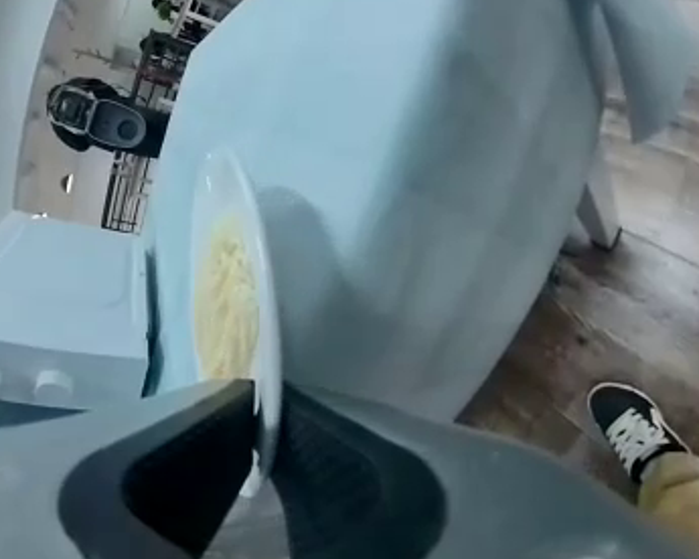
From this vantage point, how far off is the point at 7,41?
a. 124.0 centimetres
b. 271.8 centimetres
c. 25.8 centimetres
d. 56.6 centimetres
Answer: a.
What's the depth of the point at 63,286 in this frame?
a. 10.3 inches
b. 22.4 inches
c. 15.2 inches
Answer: a.
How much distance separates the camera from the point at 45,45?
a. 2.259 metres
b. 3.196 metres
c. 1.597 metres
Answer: c.
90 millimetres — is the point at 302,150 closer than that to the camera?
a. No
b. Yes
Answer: a.
